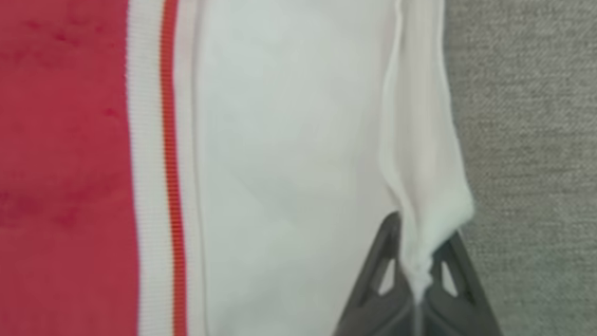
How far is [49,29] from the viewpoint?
142mm

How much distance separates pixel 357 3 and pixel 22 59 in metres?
0.09

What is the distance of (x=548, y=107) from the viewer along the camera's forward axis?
0.10 m

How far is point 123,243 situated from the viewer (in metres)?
0.14

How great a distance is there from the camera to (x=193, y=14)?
13.0 centimetres

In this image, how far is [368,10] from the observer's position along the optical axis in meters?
0.12

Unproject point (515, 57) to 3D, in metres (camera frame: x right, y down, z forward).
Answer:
(0.047, -0.024, 0.108)

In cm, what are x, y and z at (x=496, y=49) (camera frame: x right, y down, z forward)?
(4.3, -2.6, 10.9)

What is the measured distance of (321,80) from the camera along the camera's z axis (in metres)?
0.12

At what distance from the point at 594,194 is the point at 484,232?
25 mm

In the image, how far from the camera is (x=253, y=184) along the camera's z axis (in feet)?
0.43

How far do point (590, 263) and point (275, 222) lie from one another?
0.239 ft

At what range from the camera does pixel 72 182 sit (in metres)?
0.14

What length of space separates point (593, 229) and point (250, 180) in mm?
80

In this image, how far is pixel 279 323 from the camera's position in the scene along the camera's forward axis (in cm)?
12.9

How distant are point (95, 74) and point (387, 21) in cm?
7.4

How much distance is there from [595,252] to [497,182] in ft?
0.08

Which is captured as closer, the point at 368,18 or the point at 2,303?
the point at 368,18

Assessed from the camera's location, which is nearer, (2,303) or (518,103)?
(518,103)

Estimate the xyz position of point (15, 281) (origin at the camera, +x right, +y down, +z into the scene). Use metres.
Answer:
(-0.071, 0.029, 0.146)
